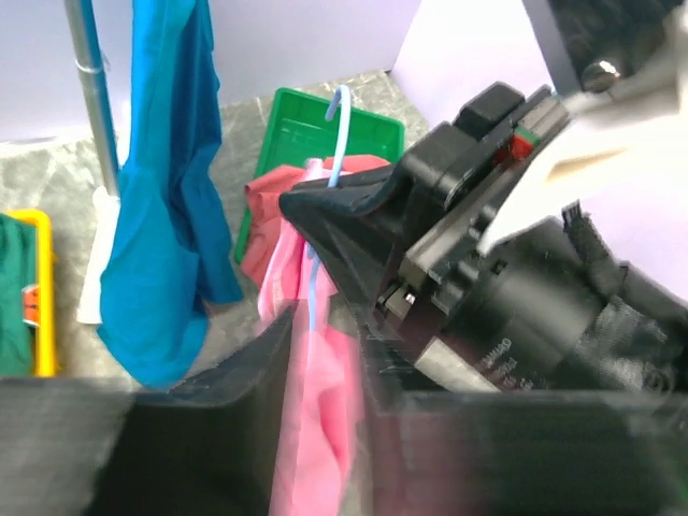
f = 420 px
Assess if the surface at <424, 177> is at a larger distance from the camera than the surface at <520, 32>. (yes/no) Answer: no
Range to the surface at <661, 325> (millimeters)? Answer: 112
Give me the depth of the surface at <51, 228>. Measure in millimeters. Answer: 533
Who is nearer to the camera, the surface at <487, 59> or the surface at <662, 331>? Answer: surface at <662, 331>
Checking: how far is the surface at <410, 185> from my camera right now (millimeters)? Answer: 118
